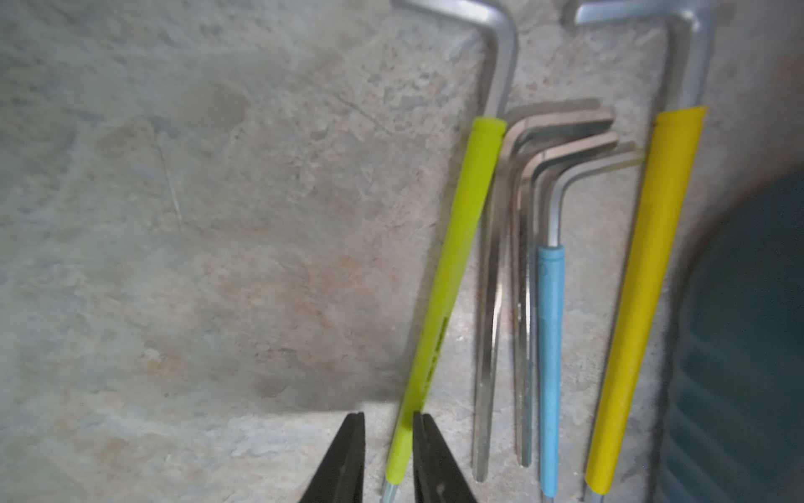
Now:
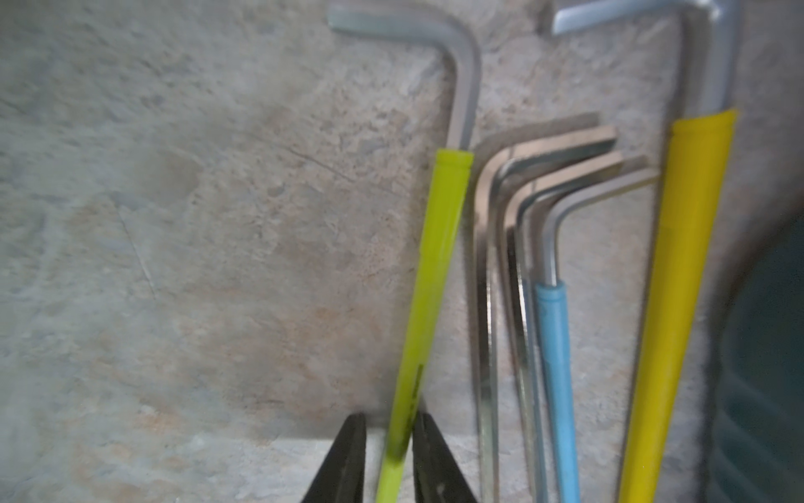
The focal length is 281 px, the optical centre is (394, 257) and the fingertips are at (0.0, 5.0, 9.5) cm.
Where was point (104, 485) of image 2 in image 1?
[88, 438]
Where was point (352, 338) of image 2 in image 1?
[371, 288]
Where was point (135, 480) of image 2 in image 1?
[125, 434]
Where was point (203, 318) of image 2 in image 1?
[228, 257]
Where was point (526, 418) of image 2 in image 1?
[518, 374]
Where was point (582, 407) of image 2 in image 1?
[566, 368]
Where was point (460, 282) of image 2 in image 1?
[475, 241]
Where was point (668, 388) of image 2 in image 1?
[636, 356]
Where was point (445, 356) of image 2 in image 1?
[454, 312]
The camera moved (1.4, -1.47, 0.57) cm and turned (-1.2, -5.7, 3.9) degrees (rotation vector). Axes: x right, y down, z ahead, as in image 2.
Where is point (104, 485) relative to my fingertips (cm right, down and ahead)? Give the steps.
Same point in image 1: (88, 438)
Lens distortion: small
Corrected for the turn = (88, 438) rotated by (1.2, 5.7, -3.9) degrees = (158, 431)
Disparity in x = 158 - 104 = 54 px
Pixels from centre = 158 - 394 = -236 px
Depth = (focal length × move right - pixels from centre × move ahead) / disparity = (281 × 1.4 - (-236) × 0.57) / 54 = (393.4 - (-134.52)) / 54 = 527.92 / 54 = 9.8 cm
Right of the camera ≈ -10.2 cm
Down from the camera ≈ 7.5 cm
Offset = (right, down, depth) - fingertips = (-10.2, 7.5, 9.8) - (0.0, 5.0, 9.5) = (-10.2, 2.5, 0.3) cm
If I closed now, would that point be between the fingertips? no
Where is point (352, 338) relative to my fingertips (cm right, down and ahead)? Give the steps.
Same point in image 1: (371, 288)
Lens distortion: small
Corrected for the turn = (371, 288) rotated by (1.2, 5.7, -3.9) degrees = (401, 283)
Disparity in y = 283 - 338 = -55 px
Pixels from centre = 283 - 257 = 26 px
Depth = (focal length × move down - pixels from centre × move ahead) / disparity = (281 × (-1.47) - 26 × 0.57) / (-55) = (-413.07 - 14.82) / (-55) = -427.89 / (-55) = 7.8 cm
Right of the camera = (x - centre x) × depth / focal length = (352 - 394) × 7.8 / 281 = -1.2 cm
Down from the camera = (y - centre y) × depth / focal length = (338 - 257) × 7.8 / 281 = 2.2 cm
Offset = (right, down, depth) - fingertips = (-1.2, 2.2, 7.8) - (0.0, 5.0, 9.5) = (-1.2, -2.8, -1.7) cm
If I closed now, would that point be between the fingertips? no
